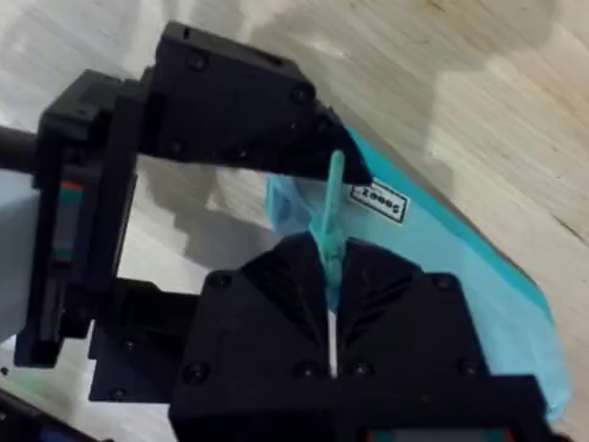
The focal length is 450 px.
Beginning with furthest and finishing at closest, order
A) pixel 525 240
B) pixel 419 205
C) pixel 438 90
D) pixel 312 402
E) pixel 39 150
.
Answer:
pixel 525 240 → pixel 438 90 → pixel 419 205 → pixel 39 150 → pixel 312 402

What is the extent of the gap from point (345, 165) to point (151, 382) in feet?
0.406

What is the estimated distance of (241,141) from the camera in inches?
6.21

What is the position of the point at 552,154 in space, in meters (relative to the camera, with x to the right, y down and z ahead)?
(0.170, -0.044, 0.283)

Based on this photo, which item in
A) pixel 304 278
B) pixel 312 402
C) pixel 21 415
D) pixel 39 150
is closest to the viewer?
pixel 312 402

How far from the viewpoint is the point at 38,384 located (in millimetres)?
389

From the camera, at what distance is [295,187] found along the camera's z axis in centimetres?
23.2

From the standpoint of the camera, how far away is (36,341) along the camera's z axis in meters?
0.168

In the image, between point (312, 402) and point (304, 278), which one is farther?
point (304, 278)

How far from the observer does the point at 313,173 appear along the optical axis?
7.36 inches

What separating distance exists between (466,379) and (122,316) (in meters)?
0.134

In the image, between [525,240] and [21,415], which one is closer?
[525,240]

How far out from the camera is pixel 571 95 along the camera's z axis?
270 millimetres

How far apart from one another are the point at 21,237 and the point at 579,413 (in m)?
0.402

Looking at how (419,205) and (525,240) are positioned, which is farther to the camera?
(525,240)

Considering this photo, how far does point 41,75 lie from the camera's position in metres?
0.303

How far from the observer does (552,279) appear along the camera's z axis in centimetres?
31.2

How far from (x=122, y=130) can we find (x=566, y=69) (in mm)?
264

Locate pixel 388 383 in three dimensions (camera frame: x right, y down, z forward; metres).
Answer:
(0.023, 0.040, 0.109)

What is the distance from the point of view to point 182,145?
154mm

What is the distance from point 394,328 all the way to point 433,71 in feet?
0.647

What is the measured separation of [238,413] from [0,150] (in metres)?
0.115

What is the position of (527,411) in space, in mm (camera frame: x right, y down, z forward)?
(52, 43, 98)
